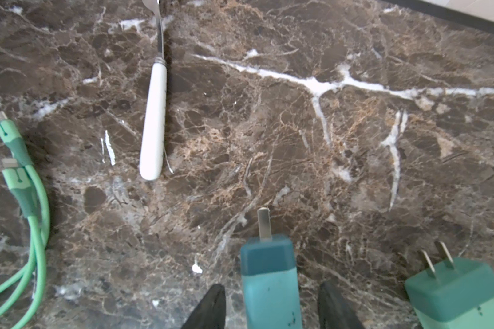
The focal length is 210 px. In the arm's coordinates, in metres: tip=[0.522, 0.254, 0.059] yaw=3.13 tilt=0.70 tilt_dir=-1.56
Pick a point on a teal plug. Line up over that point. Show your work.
Teal plug: at (464, 310)
Going straight down, the gripper lands at: (270, 293)
Gap right in the image ~ 0.101 m
Gap up in the image ~ -0.012 m
Image right, in the arm's axes = (cos(yaw), sin(yaw)) = (cos(3.13), sin(3.13)) = (-1.000, 0.012)
Image up, in the arm's axes = (-sin(yaw), cos(yaw)) = (-0.012, -1.000)
Move = gap right * image right + gap up * image up = 0.101 * (-1.000, 0.012) + (-0.012) * (-0.012, -1.000) = (-0.101, 0.013) m
New position = tip + move = (0.522, 0.254) + (-0.101, 0.013) = (0.421, 0.267) m
Distance to move = sqrt((-0.101)**2 + 0.013**2) = 0.102 m
Lined up to begin with (within 0.02 m)? 0.102 >= 0.02, so no
